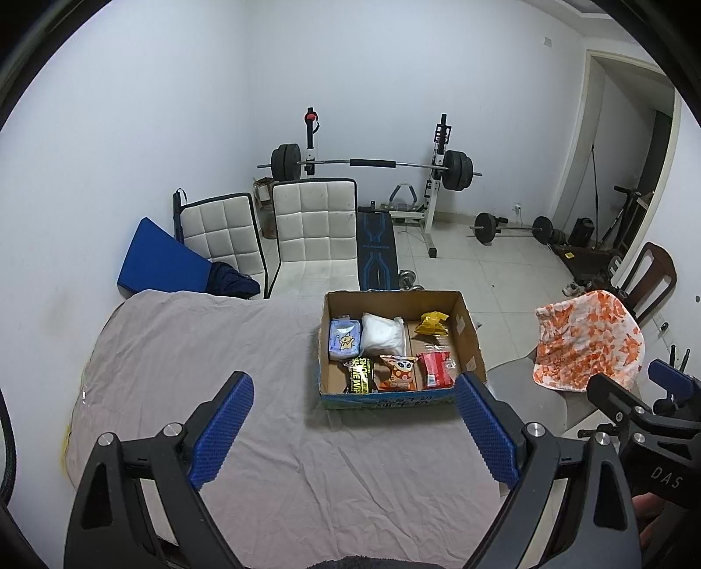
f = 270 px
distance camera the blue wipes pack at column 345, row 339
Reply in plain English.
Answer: The estimated depth of the blue wipes pack at column 345, row 339 from the camera is 0.641 meters.
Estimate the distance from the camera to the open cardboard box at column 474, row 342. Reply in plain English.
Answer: The open cardboard box at column 474, row 342 sits 0.557 meters from the camera.
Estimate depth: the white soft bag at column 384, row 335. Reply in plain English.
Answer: Looking through the camera, the white soft bag at column 384, row 335 is about 0.620 meters away.
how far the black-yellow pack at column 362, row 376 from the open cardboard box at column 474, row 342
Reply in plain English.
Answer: Going straight from the black-yellow pack at column 362, row 376 to the open cardboard box at column 474, row 342 covers 0.266 meters.
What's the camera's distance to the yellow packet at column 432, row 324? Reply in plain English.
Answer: The range from the camera to the yellow packet at column 432, row 324 is 0.642 meters.
